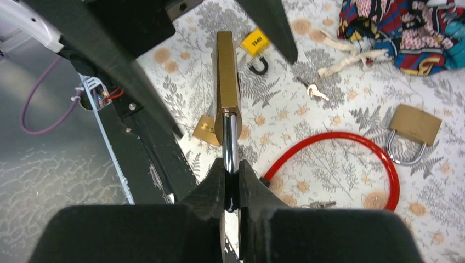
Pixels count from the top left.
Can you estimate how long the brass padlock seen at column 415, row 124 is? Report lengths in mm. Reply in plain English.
It comes to about 96 mm.
